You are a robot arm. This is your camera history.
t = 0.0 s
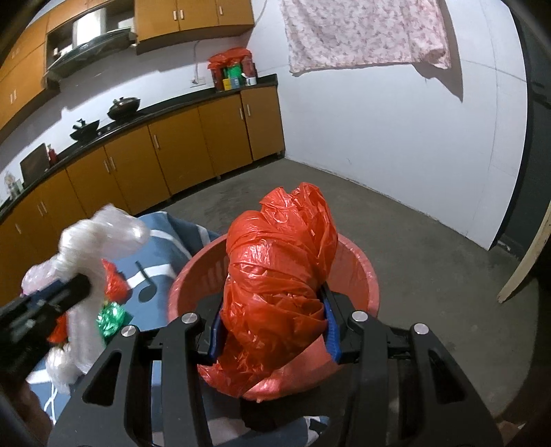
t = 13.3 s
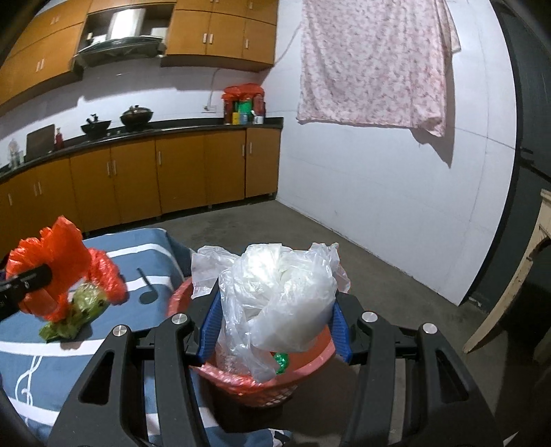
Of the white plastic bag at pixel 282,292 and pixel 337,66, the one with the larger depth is pixel 337,66.
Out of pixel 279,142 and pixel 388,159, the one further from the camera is pixel 279,142.
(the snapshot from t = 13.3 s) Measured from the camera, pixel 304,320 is 0.08 meters away.
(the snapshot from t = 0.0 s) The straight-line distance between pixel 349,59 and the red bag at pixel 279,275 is 1.43 meters.
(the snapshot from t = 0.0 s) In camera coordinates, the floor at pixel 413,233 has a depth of 0.97 meters.
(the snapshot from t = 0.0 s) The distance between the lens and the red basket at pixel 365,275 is 0.25 meters.
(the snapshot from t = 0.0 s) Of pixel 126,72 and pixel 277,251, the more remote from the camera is pixel 126,72.
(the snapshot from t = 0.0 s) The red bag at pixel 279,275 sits 0.08 meters from the camera.
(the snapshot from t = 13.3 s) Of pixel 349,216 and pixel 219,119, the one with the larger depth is pixel 219,119.
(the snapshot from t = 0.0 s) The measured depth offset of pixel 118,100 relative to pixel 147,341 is 1.02 meters.
